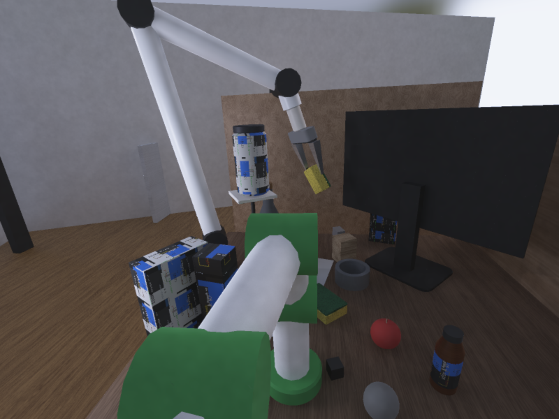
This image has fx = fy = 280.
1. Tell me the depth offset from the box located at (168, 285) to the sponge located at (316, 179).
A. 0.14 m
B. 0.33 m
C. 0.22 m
B
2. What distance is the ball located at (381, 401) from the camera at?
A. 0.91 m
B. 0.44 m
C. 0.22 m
B
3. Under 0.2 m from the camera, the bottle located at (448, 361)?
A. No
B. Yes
A
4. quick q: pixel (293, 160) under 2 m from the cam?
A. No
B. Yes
B
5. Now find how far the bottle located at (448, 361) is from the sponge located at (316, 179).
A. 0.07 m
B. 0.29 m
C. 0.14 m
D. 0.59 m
D
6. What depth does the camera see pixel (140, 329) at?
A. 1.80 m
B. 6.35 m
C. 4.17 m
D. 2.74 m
A
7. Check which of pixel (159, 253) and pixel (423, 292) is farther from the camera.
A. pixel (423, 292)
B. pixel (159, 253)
A
